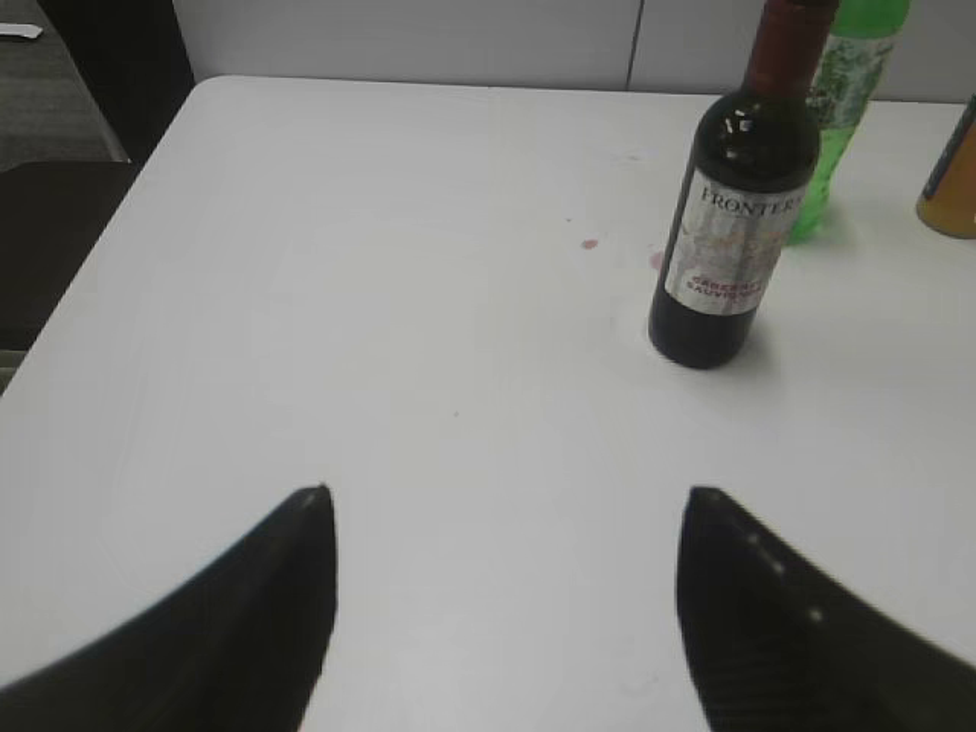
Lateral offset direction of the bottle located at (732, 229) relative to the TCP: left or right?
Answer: Right.
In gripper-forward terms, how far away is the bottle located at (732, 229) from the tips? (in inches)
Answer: About 10.6 in.
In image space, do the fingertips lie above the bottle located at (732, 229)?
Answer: No.
